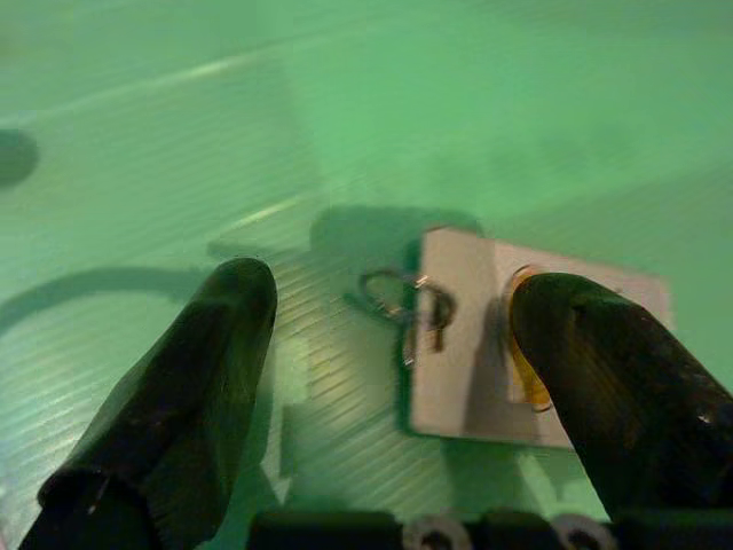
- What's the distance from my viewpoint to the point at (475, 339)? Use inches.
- 4.4in
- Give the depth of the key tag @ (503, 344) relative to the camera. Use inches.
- 4.5in
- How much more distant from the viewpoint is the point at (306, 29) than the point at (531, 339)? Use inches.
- 2.2in
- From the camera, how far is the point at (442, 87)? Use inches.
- 6.2in
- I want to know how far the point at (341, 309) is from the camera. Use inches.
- 4.9in
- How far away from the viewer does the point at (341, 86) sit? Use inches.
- 5.9in
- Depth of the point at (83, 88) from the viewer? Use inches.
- 5.2in
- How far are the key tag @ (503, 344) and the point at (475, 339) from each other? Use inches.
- 0.3in
